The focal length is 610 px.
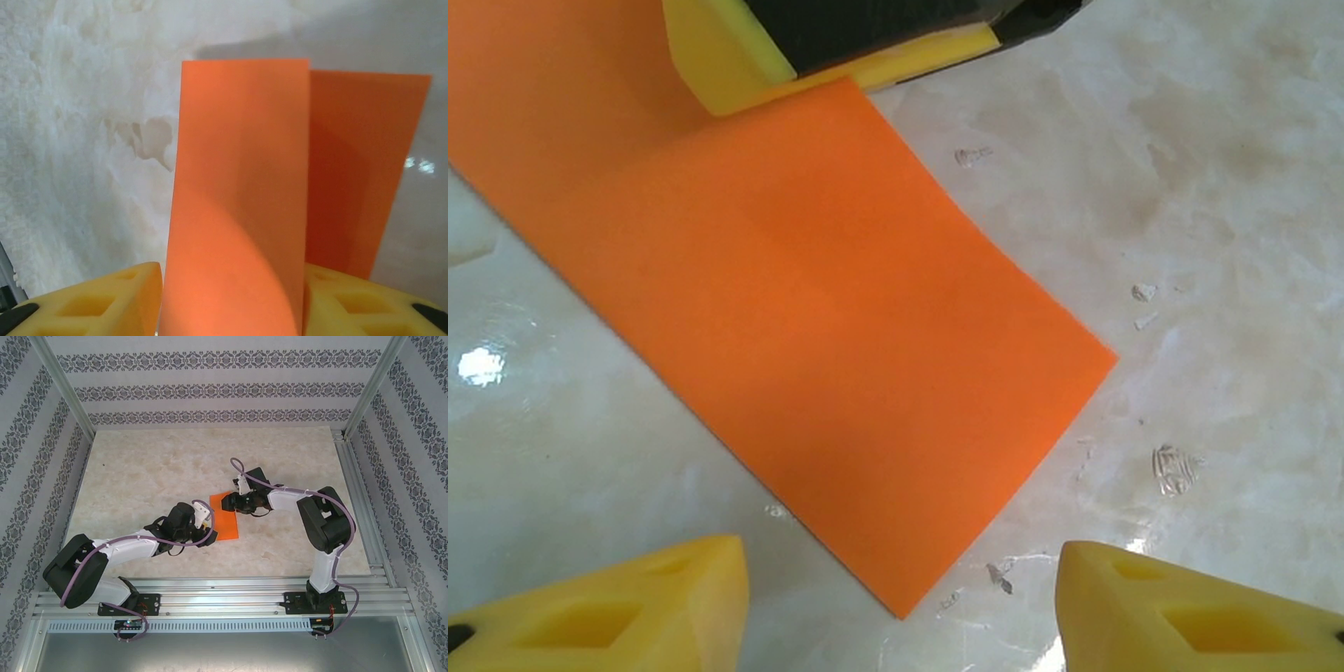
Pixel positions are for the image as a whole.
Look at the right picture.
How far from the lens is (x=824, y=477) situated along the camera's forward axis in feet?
0.495

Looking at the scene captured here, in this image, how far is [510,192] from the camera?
6.10 inches

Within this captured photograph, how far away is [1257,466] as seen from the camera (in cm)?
18.6

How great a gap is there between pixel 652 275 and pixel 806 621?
94mm

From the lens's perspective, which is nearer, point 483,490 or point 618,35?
point 483,490

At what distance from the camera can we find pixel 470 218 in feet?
0.493

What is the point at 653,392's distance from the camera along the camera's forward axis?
0.148m

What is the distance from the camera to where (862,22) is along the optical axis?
87 millimetres

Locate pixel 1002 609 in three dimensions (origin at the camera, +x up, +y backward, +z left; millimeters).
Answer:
(-69, -152, -27)

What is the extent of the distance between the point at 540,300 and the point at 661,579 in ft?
0.331

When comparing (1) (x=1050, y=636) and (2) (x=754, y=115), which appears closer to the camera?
(1) (x=1050, y=636)

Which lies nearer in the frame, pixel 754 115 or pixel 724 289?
pixel 724 289

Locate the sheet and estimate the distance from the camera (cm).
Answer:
[816, 326], 16.4 cm

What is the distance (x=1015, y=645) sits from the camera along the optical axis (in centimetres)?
14.9

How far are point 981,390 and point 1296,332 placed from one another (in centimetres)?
12.3

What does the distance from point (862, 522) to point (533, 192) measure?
11.9 cm

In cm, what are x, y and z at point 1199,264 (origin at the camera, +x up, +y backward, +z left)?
(2.4, -20.8, -10.5)

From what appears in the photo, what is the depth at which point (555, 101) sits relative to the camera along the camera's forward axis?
0.546ft
